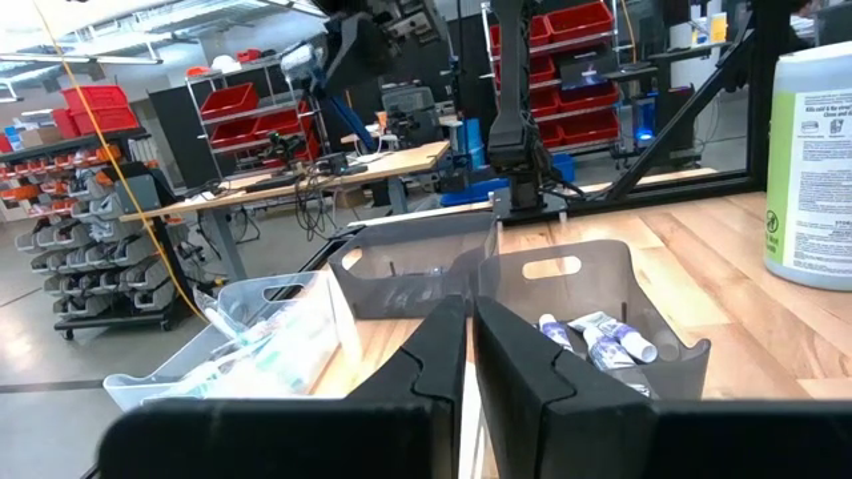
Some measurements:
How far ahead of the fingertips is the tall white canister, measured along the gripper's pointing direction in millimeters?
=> About 283 millimeters, forward only.
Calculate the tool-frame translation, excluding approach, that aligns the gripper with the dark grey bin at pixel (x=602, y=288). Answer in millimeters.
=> It's 159 millimeters to the right and 131 millimeters down in the gripper's frame.
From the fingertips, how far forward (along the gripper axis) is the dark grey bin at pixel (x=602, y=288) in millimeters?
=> 289 millimeters forward.
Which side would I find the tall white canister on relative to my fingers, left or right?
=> It's right for the tall white canister.
